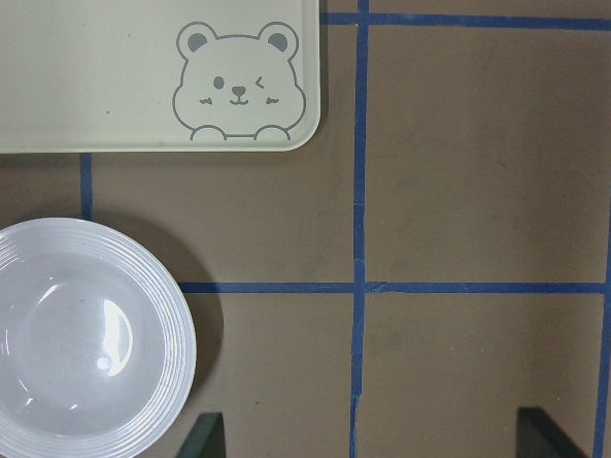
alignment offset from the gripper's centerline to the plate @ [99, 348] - 223 millimetres left, 63 millimetres down
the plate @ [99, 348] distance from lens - 434 millimetres
